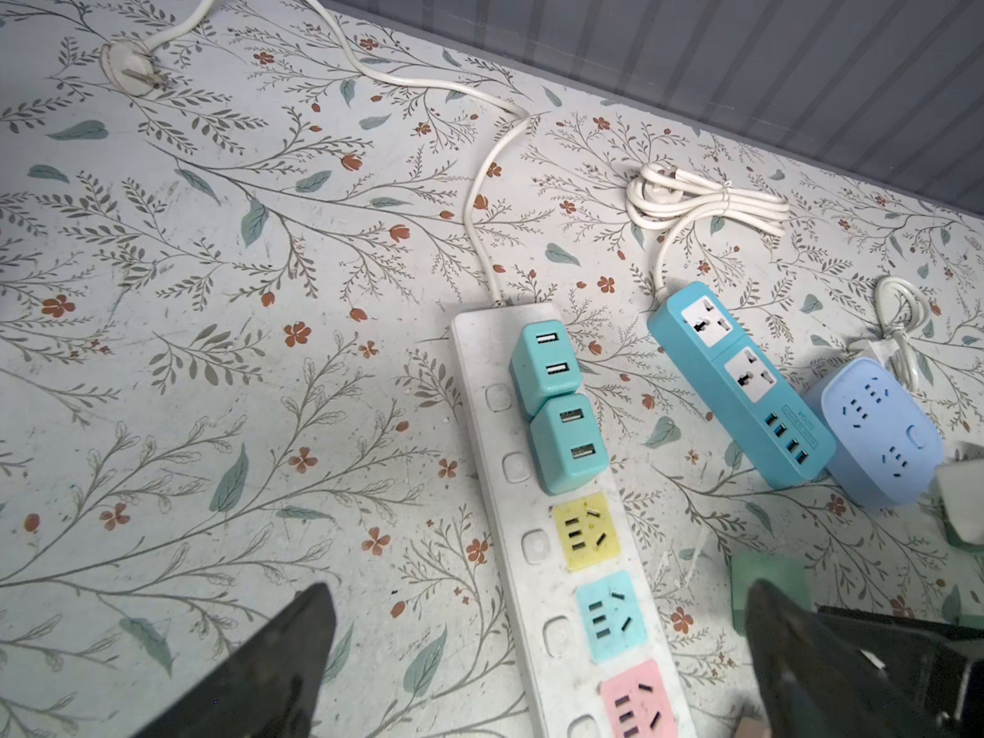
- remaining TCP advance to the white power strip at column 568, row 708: 2.0 inches.
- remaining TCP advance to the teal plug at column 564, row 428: 4.5 inches.
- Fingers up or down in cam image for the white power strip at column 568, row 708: Down.
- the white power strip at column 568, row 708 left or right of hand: Right.
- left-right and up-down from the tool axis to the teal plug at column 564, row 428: 0.6 inches right, 1.3 inches down.
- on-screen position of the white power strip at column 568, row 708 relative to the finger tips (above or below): Below.
